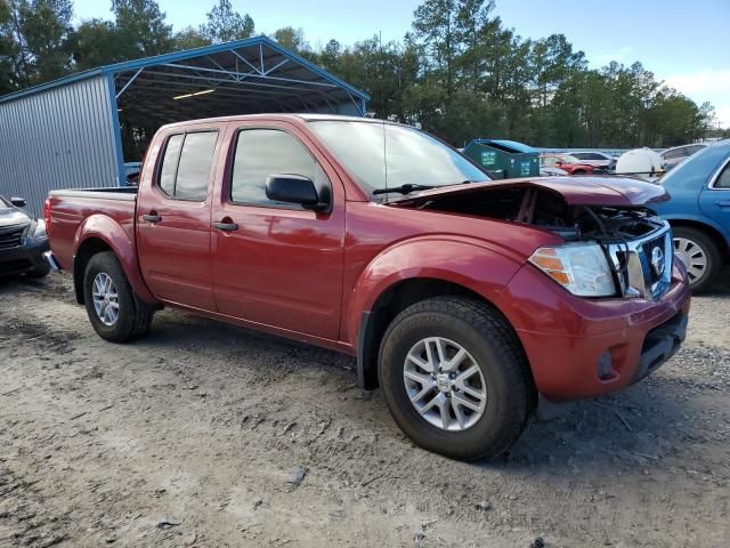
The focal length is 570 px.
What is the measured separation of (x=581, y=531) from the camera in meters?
2.40

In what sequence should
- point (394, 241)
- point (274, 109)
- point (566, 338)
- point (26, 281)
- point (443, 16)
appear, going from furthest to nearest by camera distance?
1. point (443, 16)
2. point (274, 109)
3. point (26, 281)
4. point (394, 241)
5. point (566, 338)

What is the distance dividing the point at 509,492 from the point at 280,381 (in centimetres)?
188

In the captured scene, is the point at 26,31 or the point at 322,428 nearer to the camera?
the point at 322,428

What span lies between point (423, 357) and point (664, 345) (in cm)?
122

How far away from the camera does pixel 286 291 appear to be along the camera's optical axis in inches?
140

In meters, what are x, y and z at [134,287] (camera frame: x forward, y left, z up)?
(4.68, 1.91, -0.11)

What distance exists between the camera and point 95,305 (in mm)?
5098

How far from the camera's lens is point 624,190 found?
2.79 metres

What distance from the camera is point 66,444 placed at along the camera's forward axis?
126 inches

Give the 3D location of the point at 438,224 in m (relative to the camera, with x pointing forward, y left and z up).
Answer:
(2.92, -0.38, 0.26)

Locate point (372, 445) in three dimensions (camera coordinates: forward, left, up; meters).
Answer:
(3.13, -0.04, -0.95)

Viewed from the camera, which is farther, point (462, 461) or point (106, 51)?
point (106, 51)

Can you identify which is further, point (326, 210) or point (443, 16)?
point (443, 16)

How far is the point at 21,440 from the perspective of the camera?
10.7 ft

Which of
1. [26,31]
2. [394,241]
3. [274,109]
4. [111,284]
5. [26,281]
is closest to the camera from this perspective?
[394,241]

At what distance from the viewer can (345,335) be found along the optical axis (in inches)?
132

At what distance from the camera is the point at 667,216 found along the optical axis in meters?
6.02

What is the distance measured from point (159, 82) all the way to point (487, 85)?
5143 centimetres

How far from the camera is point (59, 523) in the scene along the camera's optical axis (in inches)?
98.1

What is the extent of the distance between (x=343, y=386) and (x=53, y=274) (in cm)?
676

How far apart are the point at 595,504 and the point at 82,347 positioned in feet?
13.9

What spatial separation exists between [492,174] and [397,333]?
2046 mm
